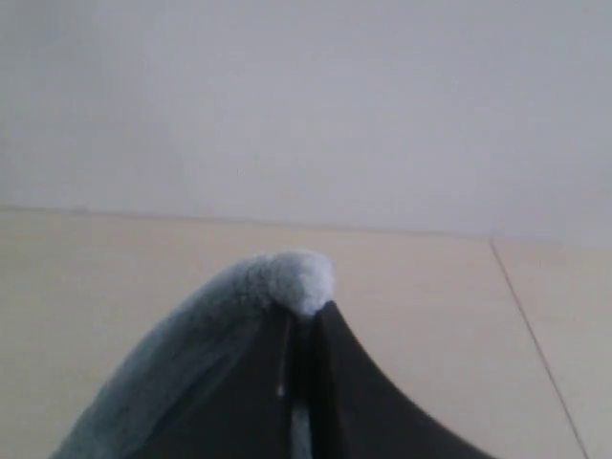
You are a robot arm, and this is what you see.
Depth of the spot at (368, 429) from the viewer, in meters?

Roughly 0.065 meters.

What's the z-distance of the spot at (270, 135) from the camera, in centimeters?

Roughly 56.9 centimeters.

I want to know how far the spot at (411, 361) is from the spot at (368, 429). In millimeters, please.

Roughly 508 millimeters.

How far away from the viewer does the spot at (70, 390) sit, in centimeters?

Roughly 47.5 centimeters.

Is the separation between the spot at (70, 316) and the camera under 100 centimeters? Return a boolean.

True

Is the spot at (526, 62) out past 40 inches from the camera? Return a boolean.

False

